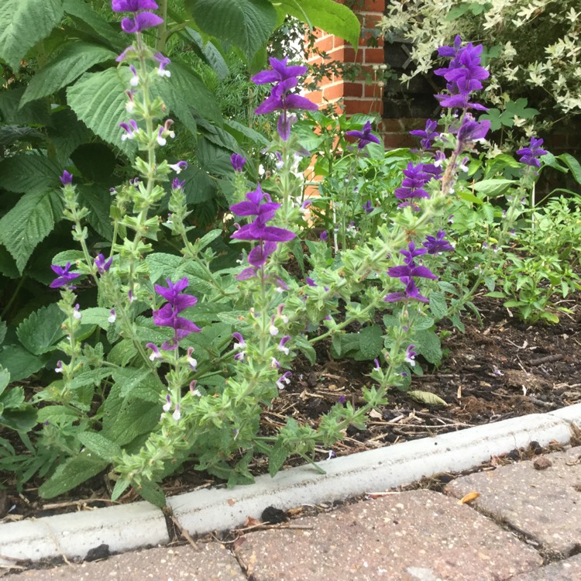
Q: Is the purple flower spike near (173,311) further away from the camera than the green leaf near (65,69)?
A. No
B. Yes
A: A
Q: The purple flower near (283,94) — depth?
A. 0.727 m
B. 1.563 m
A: A
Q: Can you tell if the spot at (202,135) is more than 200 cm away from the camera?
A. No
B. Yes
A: A
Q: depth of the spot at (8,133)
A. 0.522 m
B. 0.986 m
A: B
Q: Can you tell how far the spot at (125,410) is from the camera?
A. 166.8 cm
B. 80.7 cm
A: B
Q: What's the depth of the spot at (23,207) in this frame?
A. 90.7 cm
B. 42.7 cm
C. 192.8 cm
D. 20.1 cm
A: A
